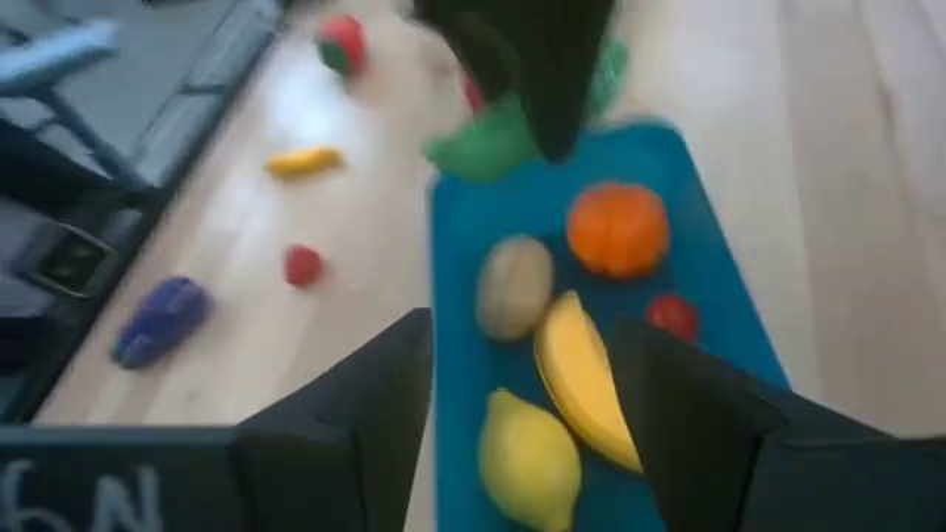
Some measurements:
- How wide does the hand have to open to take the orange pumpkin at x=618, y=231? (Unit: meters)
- 0.050 meters.
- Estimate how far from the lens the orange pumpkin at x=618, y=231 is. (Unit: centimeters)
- 24.1 centimeters.
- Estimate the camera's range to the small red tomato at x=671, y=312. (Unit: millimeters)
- 236 millimeters.
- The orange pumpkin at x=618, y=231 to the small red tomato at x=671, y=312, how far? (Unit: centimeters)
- 4.7 centimeters.
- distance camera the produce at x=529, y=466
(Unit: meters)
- 0.198 meters.
